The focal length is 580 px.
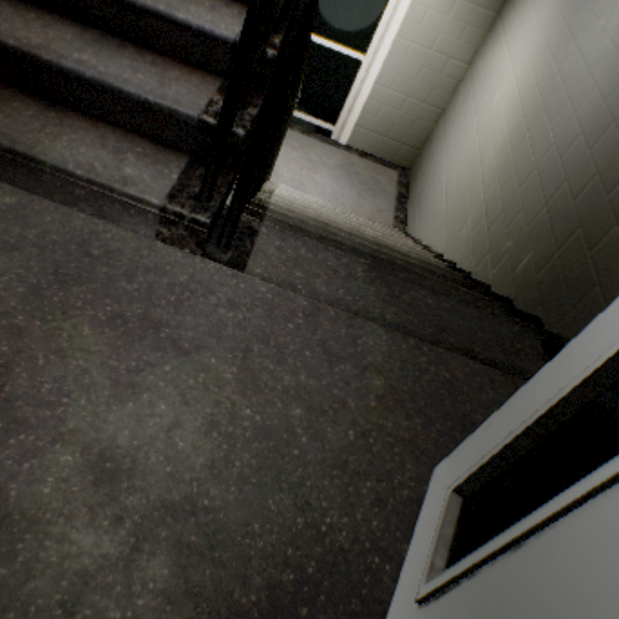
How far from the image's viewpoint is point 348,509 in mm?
1560

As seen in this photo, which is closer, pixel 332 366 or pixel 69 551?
pixel 69 551

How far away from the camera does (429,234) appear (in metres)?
4.94

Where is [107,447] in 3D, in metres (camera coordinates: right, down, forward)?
(-0.51, 0.35, 1.42)

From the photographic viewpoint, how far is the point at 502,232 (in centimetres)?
352

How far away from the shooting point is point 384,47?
5725 millimetres

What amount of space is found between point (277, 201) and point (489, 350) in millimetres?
1804

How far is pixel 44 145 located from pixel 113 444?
1.03m

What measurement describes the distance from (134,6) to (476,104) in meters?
3.70

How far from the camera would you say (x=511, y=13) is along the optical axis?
16.5ft

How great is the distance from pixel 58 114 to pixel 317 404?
1.34 meters

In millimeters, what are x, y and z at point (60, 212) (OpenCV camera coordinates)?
(-854, -330, 1891)

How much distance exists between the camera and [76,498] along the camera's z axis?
51.9 inches

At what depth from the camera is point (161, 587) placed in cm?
127

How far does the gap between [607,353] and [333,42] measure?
564 centimetres

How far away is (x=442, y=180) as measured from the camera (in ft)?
17.0

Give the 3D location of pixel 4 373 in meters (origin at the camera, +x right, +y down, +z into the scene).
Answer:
(-0.80, 0.17, 1.45)

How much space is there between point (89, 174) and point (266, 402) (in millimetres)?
925

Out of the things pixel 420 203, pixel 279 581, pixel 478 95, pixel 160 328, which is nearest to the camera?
pixel 279 581

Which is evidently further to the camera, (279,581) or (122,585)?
(279,581)

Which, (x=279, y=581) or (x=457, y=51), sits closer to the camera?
(x=279, y=581)

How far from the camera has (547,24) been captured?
13.4 feet

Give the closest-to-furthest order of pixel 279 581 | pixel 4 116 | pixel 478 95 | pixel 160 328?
pixel 279 581 < pixel 160 328 < pixel 4 116 < pixel 478 95
